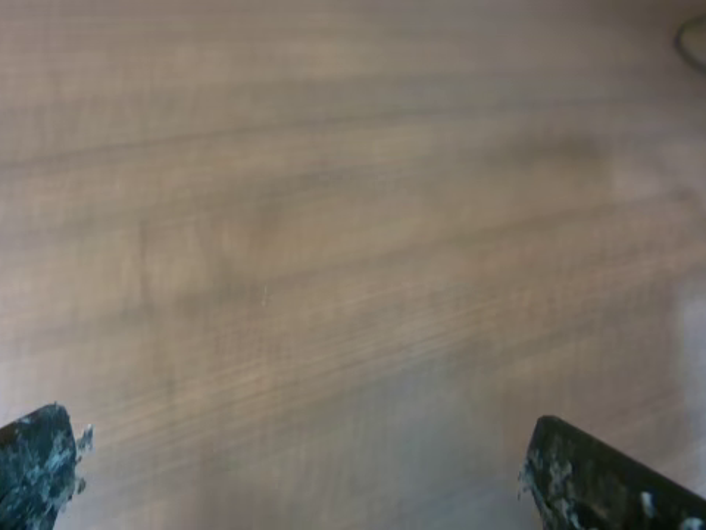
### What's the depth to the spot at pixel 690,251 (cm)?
Around 32.7 centimeters

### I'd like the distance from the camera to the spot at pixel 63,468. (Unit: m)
Around 0.087 meters

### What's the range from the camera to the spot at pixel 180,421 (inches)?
Around 6.9 inches

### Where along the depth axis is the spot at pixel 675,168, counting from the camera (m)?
Around 0.382 meters

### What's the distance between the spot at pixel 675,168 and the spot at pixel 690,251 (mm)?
Around 88 millimeters

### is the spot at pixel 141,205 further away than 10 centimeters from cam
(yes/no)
Yes

